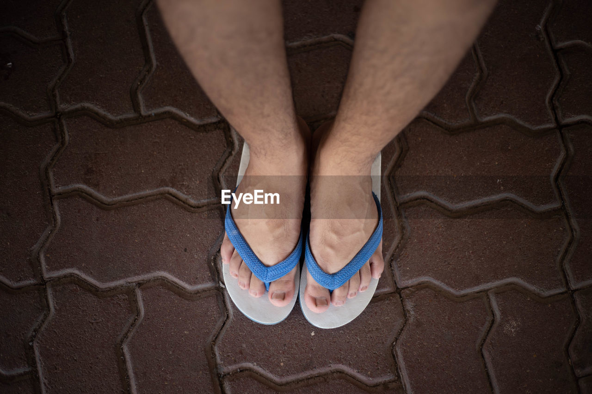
(1) In the real world, how long is the paving stone near (315, 343) in inches?
Solution: around 9.2 inches
(2) Checking: how far is the pair of flip flops near (300, 278) from the flip flop near (259, 270) in inches?
Solution: Just about 2.5 inches.
(3) To grasp the white flip flop sole near (243, 297), what opening width is needed in inches?
Solution: The white flip flop sole near (243, 297): about 3.7 inches.
(4) Is the flip flop near (259, 270) more than 2.9 inches in width? Answer yes or no.
Solution: yes
(5) Do you know how wide the pair of flip flops is in inches?
Solution: Close to 7.4 inches.
